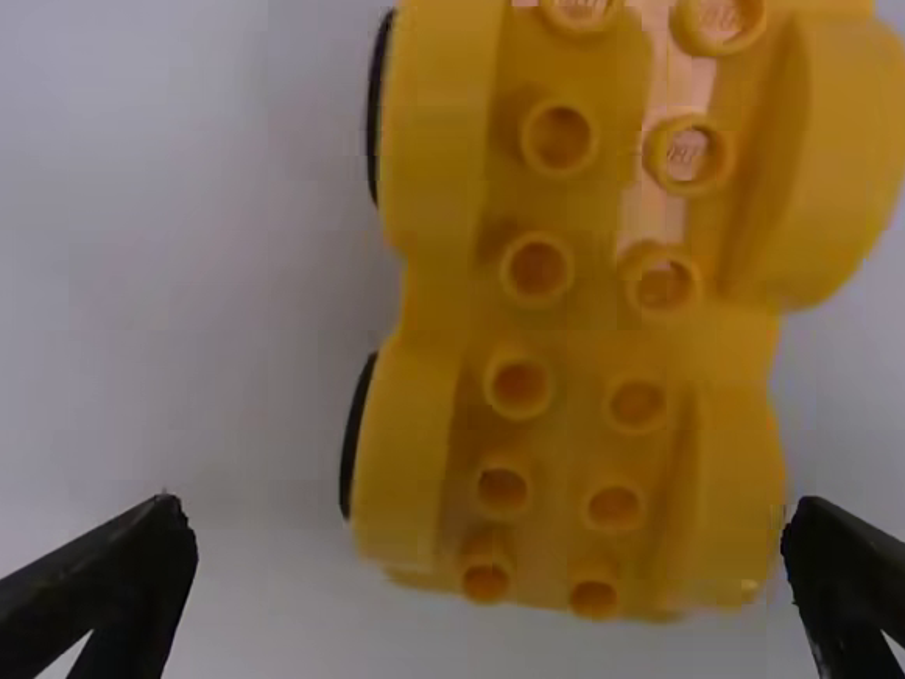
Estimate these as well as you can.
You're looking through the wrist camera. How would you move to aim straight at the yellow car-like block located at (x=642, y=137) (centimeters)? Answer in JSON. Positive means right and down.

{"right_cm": 1.8, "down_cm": -6.0}

